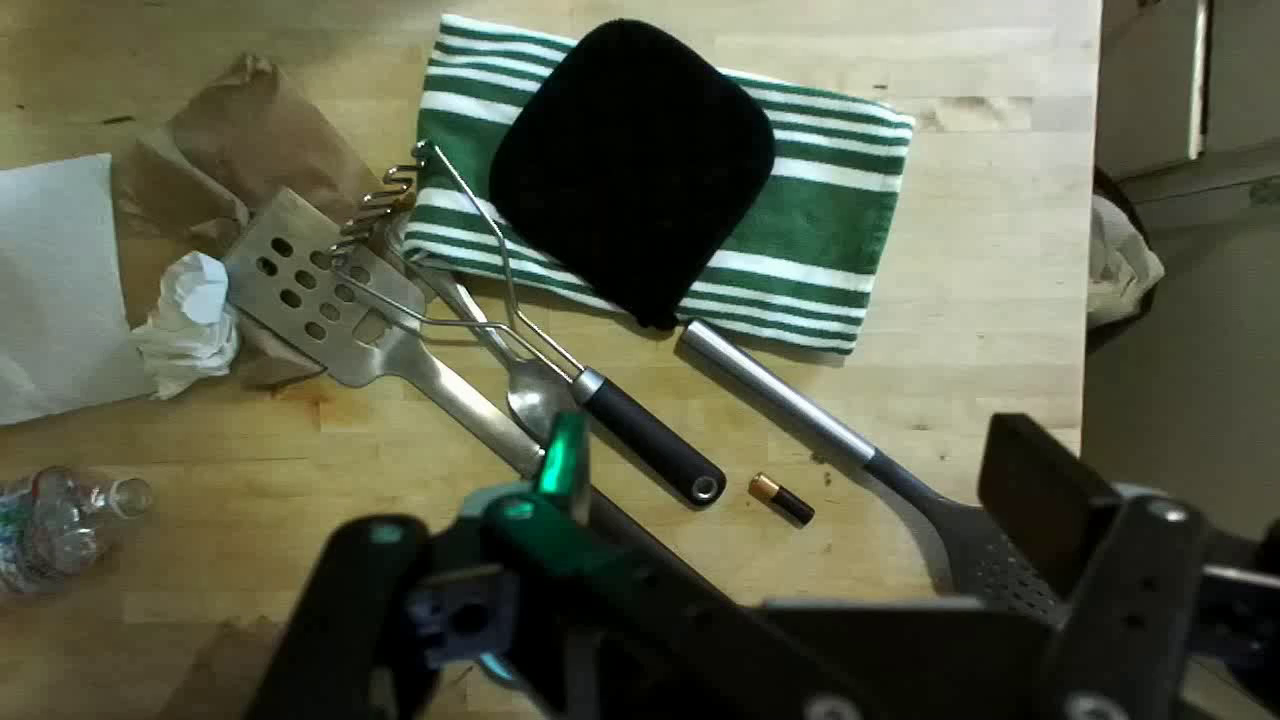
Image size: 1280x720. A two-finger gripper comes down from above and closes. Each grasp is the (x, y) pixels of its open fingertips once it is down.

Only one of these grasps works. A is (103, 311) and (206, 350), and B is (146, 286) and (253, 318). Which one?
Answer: B

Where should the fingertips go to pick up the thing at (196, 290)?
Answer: [[151, 293], [244, 356]]

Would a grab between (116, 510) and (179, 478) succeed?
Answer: Yes

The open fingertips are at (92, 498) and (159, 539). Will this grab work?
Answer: No

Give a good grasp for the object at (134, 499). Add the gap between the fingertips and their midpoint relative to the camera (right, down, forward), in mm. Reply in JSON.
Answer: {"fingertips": [[133, 467], [161, 518]], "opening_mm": 41, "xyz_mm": [-352, 92, 519]}

